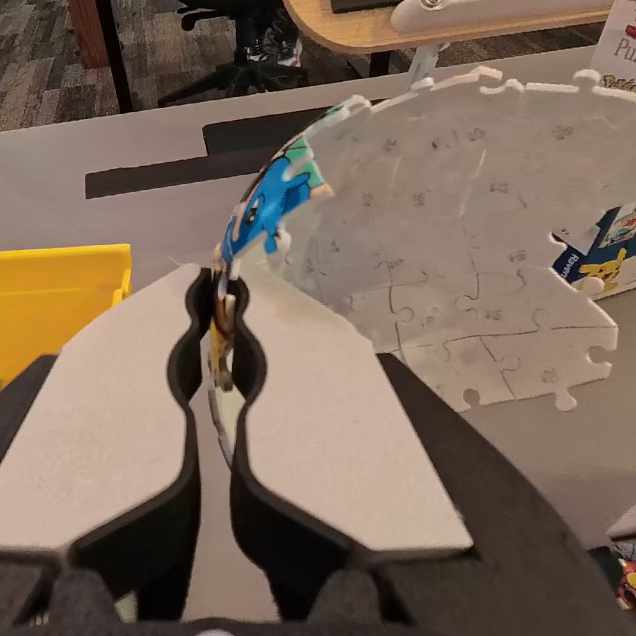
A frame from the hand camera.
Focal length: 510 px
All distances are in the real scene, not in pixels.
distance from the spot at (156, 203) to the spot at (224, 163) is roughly 9.1 centimeters
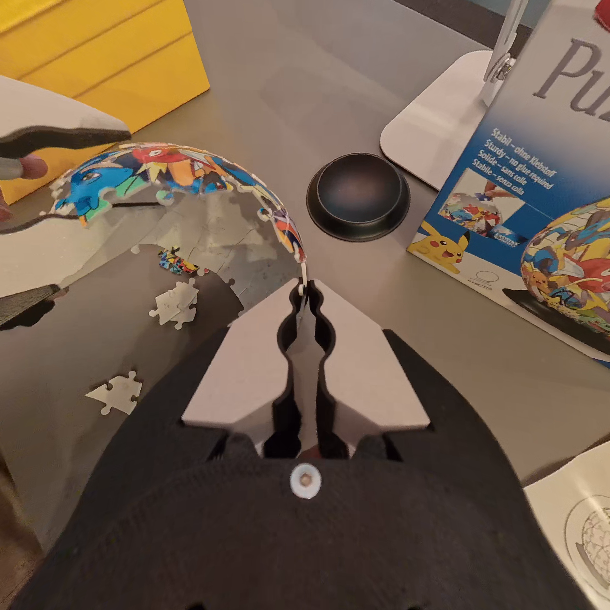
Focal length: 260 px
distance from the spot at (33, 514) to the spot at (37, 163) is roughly 23.7 centimeters
